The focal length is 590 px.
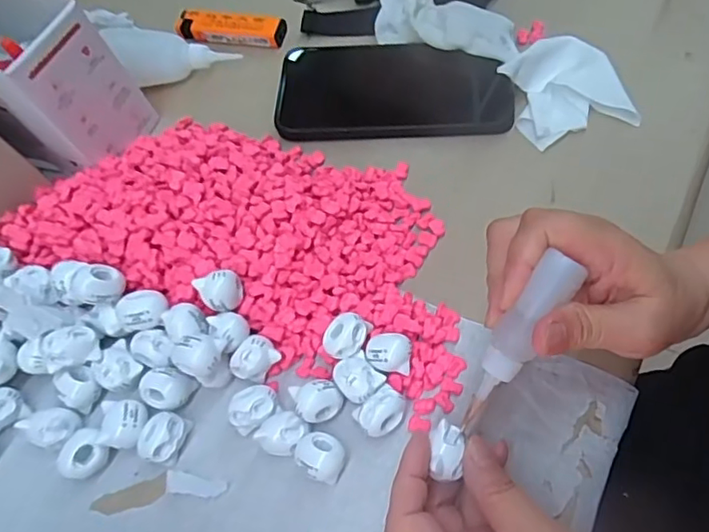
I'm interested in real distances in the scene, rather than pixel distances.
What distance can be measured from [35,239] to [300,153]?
16.2cm

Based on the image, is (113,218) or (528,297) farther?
(113,218)

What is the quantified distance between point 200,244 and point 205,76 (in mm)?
168

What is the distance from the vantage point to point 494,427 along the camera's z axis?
307 millimetres

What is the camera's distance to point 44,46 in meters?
0.37

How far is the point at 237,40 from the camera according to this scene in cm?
47.8

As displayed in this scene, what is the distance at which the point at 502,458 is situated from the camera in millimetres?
275

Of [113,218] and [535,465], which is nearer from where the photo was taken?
[535,465]

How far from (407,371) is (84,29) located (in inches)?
10.90

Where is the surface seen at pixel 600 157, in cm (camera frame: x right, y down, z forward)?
(16.2, -7.2, 36.6)

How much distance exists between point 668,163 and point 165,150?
1.055ft

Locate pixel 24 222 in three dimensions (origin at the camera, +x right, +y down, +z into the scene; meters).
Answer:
(-0.190, -0.025, 0.397)

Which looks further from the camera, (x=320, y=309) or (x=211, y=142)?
(x=211, y=142)

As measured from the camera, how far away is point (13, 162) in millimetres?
400

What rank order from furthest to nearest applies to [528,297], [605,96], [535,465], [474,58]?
[474,58] > [605,96] > [535,465] > [528,297]

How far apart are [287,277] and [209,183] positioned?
7.7 cm

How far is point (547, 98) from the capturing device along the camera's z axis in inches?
15.06

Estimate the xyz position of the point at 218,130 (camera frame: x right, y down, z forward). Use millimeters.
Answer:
(-87, -91, 426)

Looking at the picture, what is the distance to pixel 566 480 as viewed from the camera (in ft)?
0.93

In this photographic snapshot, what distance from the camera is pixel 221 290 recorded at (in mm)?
336

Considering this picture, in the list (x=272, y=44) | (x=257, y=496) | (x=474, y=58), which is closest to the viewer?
(x=257, y=496)

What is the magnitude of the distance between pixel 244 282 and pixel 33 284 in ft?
0.39

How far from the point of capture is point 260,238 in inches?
13.90
